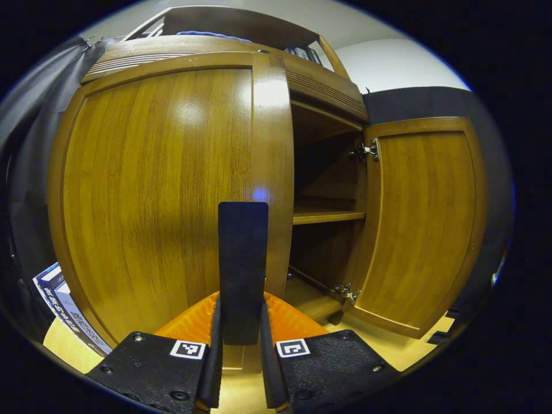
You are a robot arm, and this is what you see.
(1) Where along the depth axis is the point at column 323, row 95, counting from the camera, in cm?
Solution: 28.1 cm
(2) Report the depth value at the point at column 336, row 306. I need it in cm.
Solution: 38.7 cm
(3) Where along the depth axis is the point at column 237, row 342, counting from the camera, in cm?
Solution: 9.8 cm
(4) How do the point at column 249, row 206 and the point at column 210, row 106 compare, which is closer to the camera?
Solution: the point at column 249, row 206
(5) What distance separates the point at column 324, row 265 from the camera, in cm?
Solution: 48.0 cm
